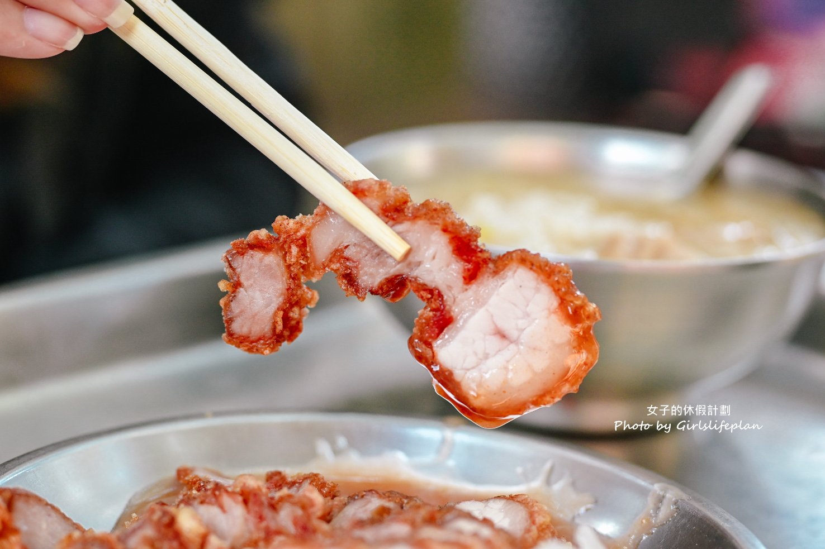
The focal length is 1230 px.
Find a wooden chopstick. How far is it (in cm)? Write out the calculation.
Position in the image: (261, 133)
Edges: (124, 25), (407, 252)
Size in the image = √((407 - 124)² + (252 - 25)²) = 363 px
Real size ≈ 6.8 cm
Distance = focal length · real size / size in the image = 1230 · 6.8 / 363 = 23.0 cm
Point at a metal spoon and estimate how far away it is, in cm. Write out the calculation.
Position in the image: (717, 129)
Edges: (667, 199), (766, 67)
Size in the image = √((766 - 667)² + (199 - 67)²) = 165 px
Real size ≈ 5.5 cm
Distance = focal length · real size / size in the image = 1230 · 5.5 / 165 = 41.0 cm
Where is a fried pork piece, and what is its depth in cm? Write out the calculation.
Position in the image: (459, 285)
Edges: (231, 249), (597, 351)
Size in the image = √((597 - 231)² + (351 - 249)²) = 380 px
Real size ≈ 7.5 cm
Distance = focal length · real size / size in the image = 1230 · 7.5 / 380 = 24.3 cm
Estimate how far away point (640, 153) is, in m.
0.41
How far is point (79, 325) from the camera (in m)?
0.37
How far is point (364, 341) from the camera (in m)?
0.40
